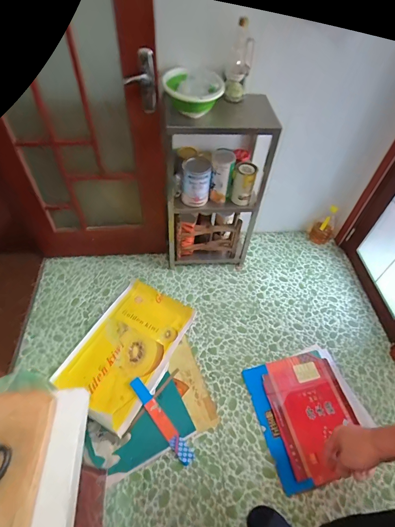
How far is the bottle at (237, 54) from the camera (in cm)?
105.8
